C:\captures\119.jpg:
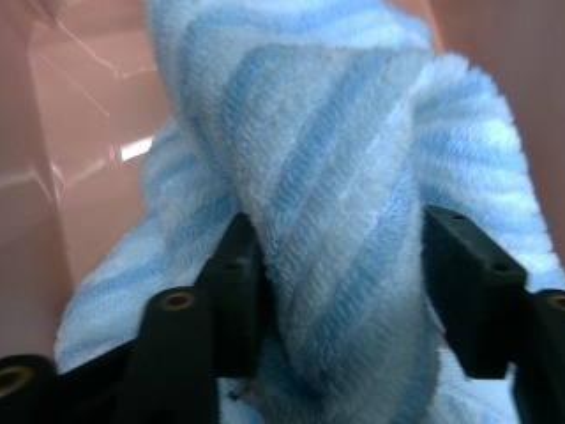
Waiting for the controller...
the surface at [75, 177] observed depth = 0.158 m
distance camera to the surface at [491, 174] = 0.089 m
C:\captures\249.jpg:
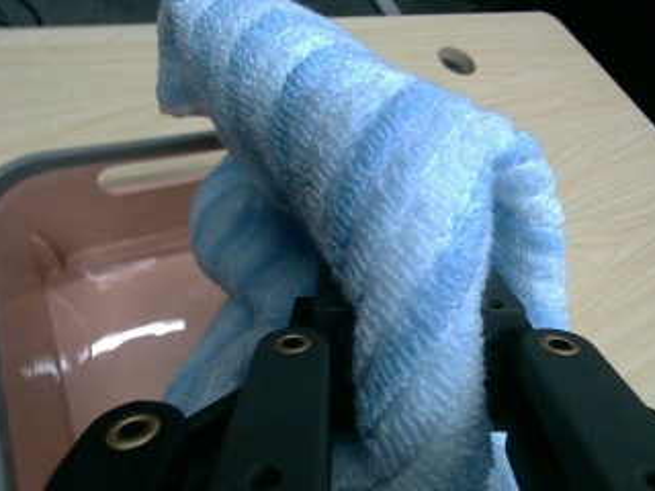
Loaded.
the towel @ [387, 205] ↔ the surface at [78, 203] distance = 0.248 m
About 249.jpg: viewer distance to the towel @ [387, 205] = 0.079 m
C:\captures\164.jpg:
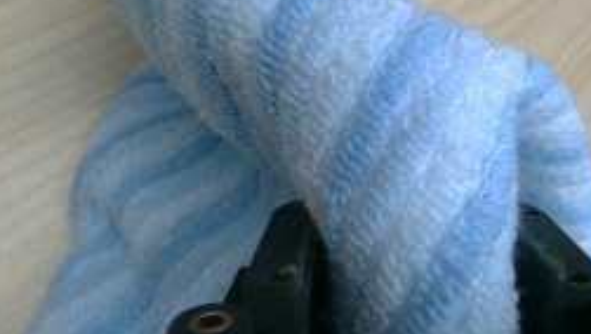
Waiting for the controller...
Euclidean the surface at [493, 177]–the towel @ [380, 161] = 0.018 m
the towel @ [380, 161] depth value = 0.083 m
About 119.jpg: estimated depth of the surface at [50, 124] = 0.160 m
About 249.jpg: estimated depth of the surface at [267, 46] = 0.098 m
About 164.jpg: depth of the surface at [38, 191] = 0.148 m
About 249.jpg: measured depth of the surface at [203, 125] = 0.390 m
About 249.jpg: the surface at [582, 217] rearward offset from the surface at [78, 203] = 0.175 m
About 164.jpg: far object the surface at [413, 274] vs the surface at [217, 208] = The surface at [217, 208]
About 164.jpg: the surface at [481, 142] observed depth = 0.081 m
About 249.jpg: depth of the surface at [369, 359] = 0.077 m
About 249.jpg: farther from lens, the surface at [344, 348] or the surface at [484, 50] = The surface at [484, 50]
